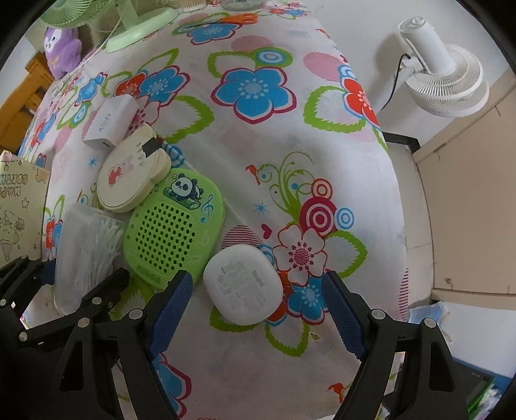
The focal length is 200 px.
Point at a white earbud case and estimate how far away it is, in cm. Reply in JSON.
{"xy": [243, 284], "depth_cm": 11.6}
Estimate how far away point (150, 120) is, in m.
0.16
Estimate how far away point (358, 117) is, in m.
0.16
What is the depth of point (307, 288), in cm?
13.3
